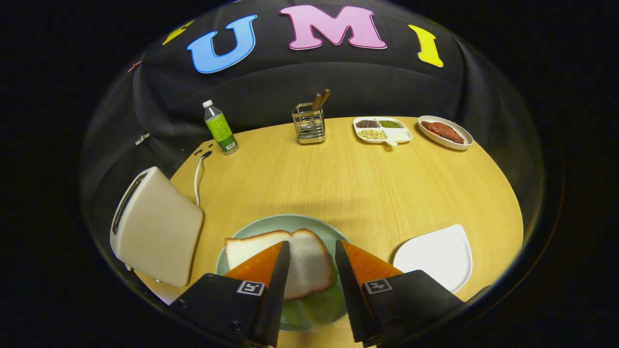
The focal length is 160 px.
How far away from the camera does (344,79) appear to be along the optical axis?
1.496 feet

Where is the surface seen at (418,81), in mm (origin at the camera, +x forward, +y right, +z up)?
(414, 431, 467)

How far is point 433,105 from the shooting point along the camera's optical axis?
19.06 inches

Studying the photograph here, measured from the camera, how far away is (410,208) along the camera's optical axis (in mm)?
224

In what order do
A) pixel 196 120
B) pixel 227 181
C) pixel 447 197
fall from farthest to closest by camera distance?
pixel 196 120 > pixel 227 181 > pixel 447 197

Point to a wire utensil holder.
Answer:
[308, 123]

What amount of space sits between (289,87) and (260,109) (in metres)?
0.153

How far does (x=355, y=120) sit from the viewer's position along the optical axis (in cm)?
46.8

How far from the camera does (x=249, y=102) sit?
52.3 centimetres

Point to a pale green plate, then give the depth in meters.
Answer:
[290, 222], 0.216 meters

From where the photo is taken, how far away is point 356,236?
20.9cm

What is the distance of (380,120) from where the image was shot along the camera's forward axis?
45.1 cm

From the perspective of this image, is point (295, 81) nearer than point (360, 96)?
Yes

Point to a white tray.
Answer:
[437,256]

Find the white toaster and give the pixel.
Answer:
(157, 227)

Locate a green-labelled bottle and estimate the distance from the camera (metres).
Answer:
(220, 129), 0.406 metres

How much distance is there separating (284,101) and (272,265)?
60.5cm

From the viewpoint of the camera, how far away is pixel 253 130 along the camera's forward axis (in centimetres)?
62.3

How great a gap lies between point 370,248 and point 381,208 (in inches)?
3.13

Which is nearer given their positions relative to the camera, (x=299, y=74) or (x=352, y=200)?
(x=352, y=200)

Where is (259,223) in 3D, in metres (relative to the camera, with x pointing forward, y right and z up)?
(0.216, -0.080, -0.072)

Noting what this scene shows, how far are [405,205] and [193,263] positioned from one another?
40.3cm
